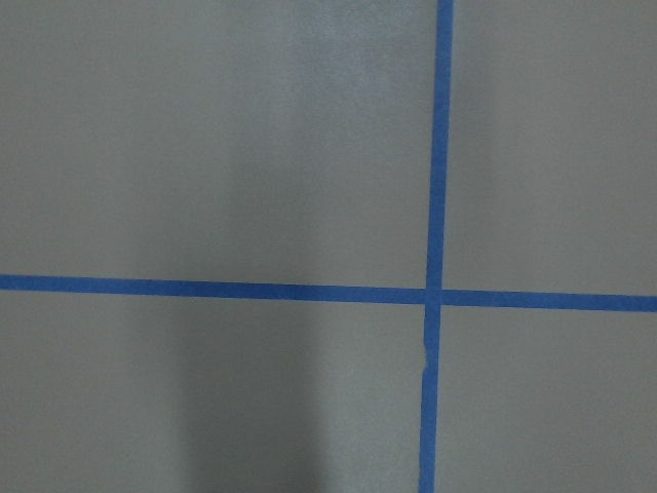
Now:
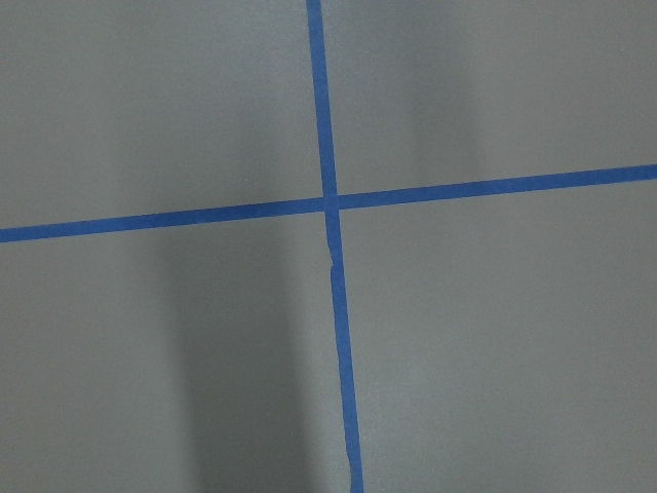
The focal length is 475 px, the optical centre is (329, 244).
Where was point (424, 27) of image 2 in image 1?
[560, 118]
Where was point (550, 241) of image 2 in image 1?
out of view
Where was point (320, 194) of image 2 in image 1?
[422, 286]
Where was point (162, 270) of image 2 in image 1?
[233, 347]
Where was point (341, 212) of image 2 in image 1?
[443, 308]
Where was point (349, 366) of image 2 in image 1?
[431, 482]
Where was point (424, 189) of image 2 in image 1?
[539, 295]
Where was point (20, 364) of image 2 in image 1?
[55, 431]
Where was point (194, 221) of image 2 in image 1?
[277, 297]
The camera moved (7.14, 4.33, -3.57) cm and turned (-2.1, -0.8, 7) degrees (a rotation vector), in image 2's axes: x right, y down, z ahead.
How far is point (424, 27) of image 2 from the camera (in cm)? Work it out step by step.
Match in image 1: (560, 118)
Lens distortion: small
With the camera's turn undone = (560, 118) rotated by (2.1, 0.8, -7) degrees = (552, 70)
Disparity in x = 552 - 424 = 128 px
Pixels from centre = 552 - 329 = 223 px
Depth = (focal length * move right - pixels from centre * move ahead) / disparity = (475 * 7.14 - 223 * (-3.57)) / 128 = (3391.5 - (-796.11)) / 128 = 4187.61 / 128 = 32.7 cm
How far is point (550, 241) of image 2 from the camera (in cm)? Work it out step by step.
Match in image 1: out of view, so can't triangulate
Depth ~ 33.0 cm
